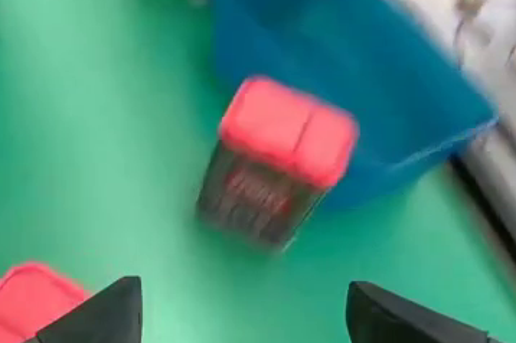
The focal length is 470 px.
gripper tip distance to the red lid at x=283, y=128 = 138 millimetres
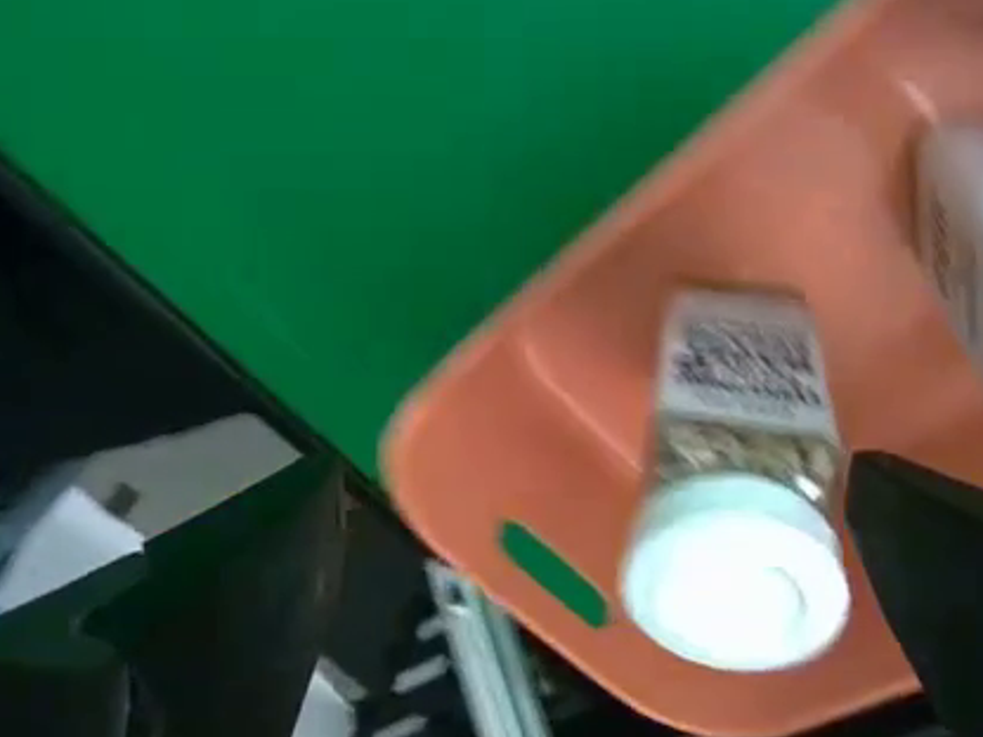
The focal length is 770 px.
gripper tip distance to the white-capped jar at x=736, y=584 = 49 millimetres
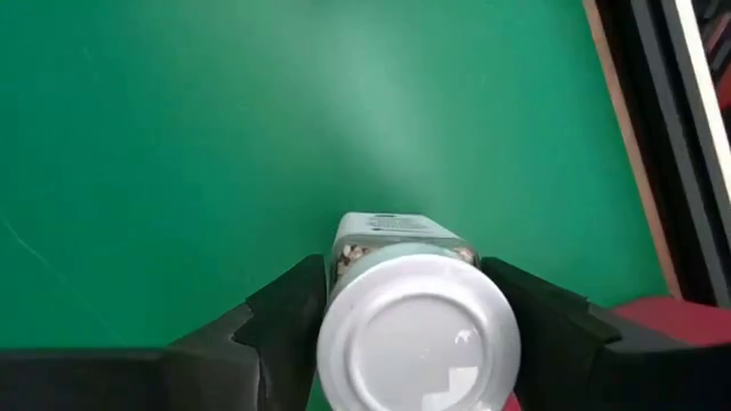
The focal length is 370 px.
gripper tip distance to the white-capped jar at x=419, y=340 = 36 millimetres
